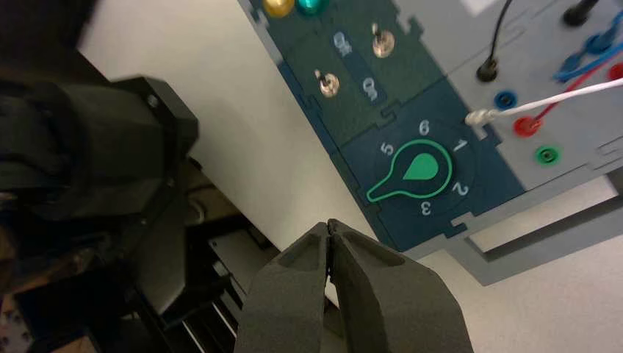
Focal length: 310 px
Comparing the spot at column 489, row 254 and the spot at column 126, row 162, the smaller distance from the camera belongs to the spot at column 489, row 254.
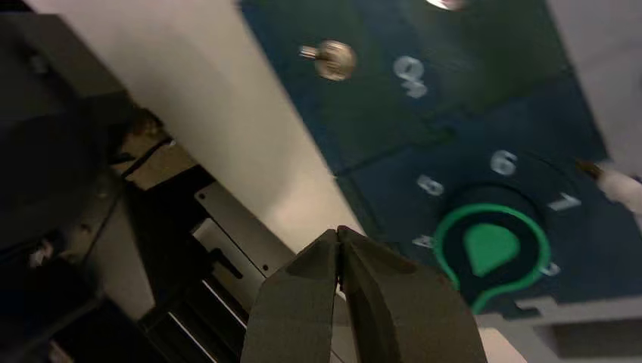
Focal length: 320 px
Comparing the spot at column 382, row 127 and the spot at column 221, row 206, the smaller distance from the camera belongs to the spot at column 382, row 127.
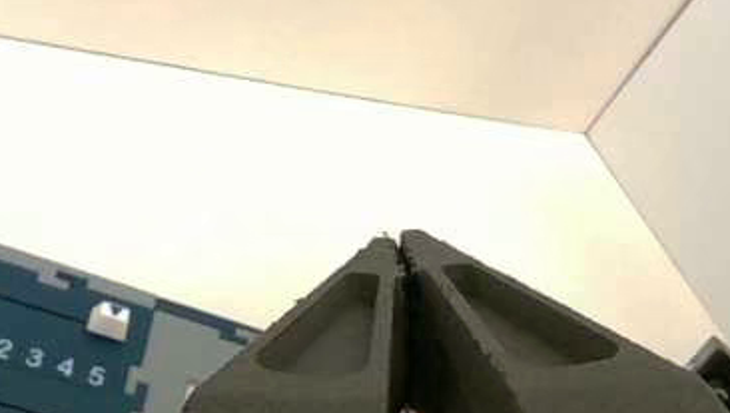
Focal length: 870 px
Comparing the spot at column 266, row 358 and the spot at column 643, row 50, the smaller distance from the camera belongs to the spot at column 266, row 358.
